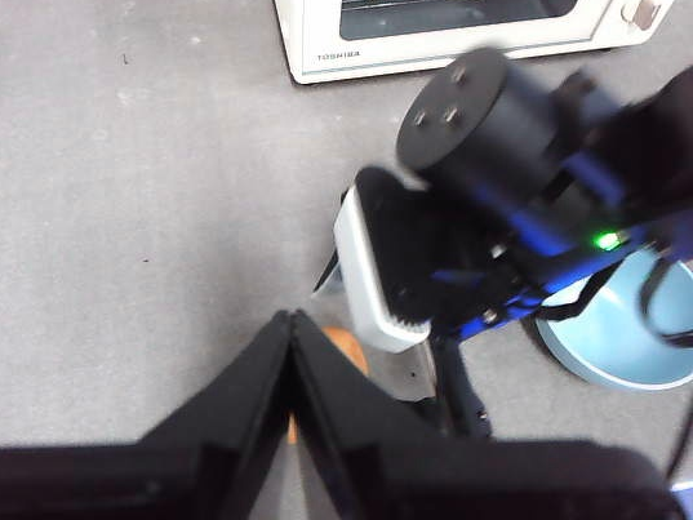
**Question:** How much farther forward along the gripper's pointing direction is the blue bowl seen at (x=642, y=338) than the fingertips, in inches?
**Answer:** 10.7 in

**Question:** Which way must you shift to be aligned with the blue bowl seen at (x=642, y=338): left or right?
**Answer:** right

